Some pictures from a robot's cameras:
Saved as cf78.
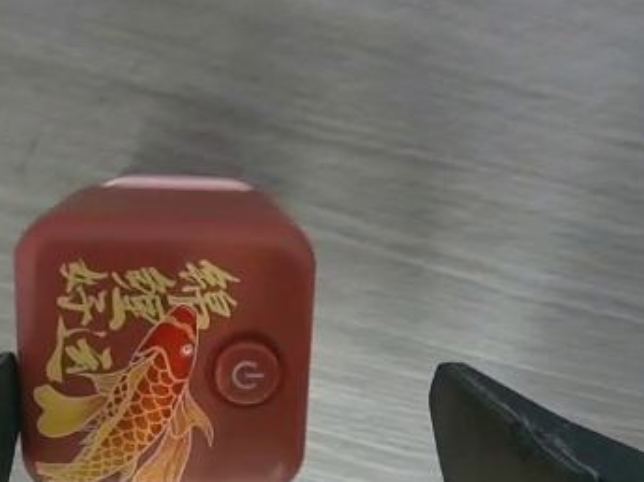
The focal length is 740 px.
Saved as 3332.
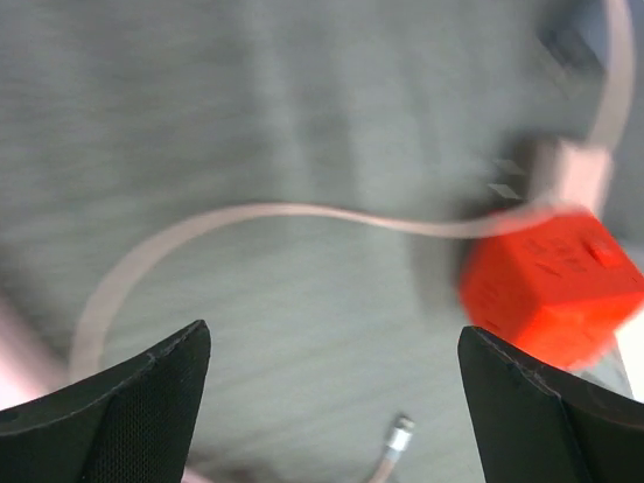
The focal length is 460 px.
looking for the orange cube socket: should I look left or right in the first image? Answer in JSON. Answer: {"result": "left"}
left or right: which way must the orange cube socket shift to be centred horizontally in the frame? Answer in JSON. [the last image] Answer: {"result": "left"}
